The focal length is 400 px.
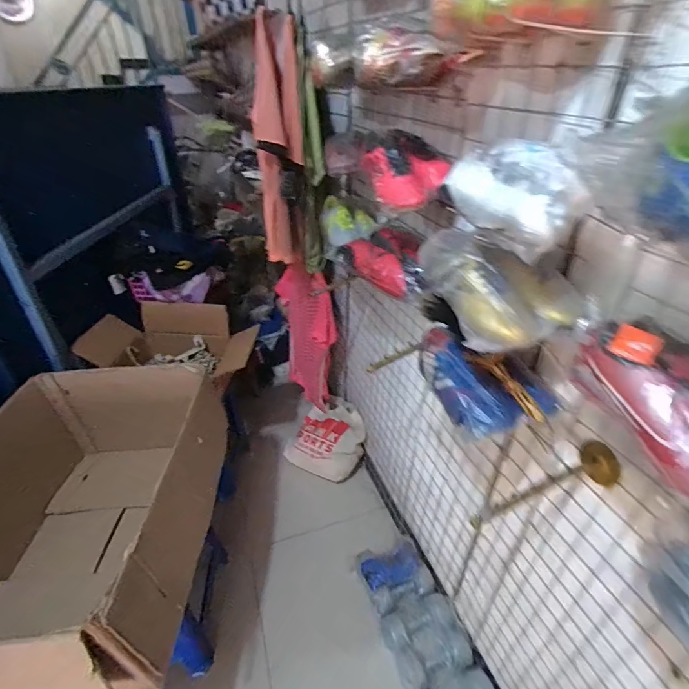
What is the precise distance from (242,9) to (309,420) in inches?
74.26

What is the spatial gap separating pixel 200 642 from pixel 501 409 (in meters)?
1.229

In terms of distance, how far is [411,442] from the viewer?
1395 millimetres

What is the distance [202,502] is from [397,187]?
3.030 ft

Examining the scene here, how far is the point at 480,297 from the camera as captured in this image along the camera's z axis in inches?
22.75

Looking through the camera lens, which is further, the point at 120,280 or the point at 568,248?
the point at 120,280

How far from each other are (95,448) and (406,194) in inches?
50.23

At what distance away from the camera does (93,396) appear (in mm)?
1302

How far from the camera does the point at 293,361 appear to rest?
2.114 metres

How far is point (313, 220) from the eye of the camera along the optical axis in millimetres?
1444

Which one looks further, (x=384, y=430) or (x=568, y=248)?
(x=384, y=430)

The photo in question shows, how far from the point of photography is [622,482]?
2.089 feet

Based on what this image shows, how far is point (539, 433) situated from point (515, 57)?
0.652 meters

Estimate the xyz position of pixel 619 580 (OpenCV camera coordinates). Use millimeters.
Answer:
(471, 404, 684)

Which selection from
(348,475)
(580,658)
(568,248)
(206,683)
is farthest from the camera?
(348,475)

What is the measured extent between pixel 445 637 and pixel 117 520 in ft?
3.478

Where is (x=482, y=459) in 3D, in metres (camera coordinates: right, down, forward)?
(0.339, 0.283, 0.982)

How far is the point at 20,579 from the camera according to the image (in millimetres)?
1088

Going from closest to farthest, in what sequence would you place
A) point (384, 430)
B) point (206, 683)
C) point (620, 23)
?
point (620, 23) → point (206, 683) → point (384, 430)

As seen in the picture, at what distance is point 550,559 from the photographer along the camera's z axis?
84.1 cm

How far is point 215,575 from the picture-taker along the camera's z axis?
4.619 ft

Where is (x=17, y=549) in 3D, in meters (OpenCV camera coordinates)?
(-0.913, 0.573, 1.113)

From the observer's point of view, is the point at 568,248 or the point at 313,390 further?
the point at 313,390
